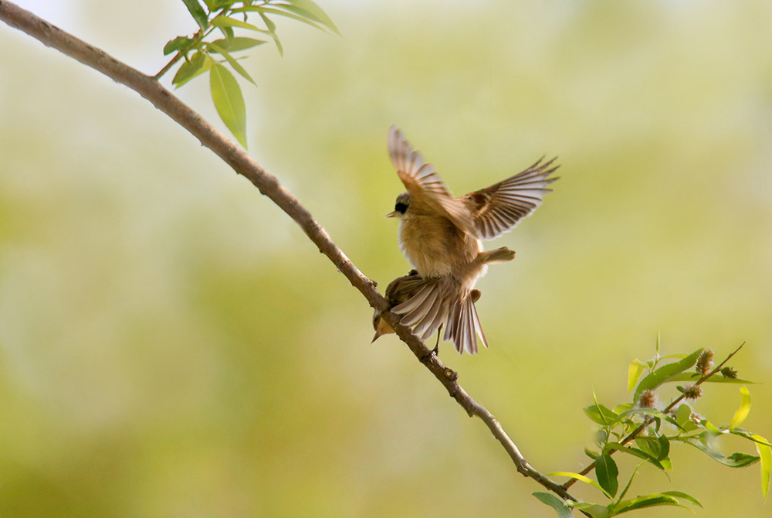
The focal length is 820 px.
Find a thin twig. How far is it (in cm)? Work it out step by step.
Pixel: (651, 417)
Edge pixels: (564, 489), (743, 345)
Span in pixels = √((743 − 564)² + (489 − 345)²) = 230 px
Actual span ≈ 11.0 cm
Depth = focal length × actual span / span in pixels = 820 × 11.0 / 230 = 39.2 cm
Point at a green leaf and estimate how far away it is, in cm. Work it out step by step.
Pixel: (277, 12)
Edge pixels: (233, 9), (323, 29)
Span in pixels = √((323 − 233)² + (29 − 9)²) = 92 px
Actual span ≈ 4.5 cm
Depth = focal length × actual span / span in pixels = 820 × 4.5 / 92 = 40.1 cm
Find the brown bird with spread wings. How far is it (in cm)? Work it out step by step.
Pixel: (454, 240)
Edge pixels: (424, 339), (465, 194)
Span in pixels = √((465 − 424)² + (339 − 194)²) = 151 px
Actual span ≈ 9.6 cm
Depth = focal length × actual span / span in pixels = 820 × 9.6 / 151 = 52.1 cm
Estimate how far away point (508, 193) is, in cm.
53.2
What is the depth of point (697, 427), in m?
0.382
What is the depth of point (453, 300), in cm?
52.7
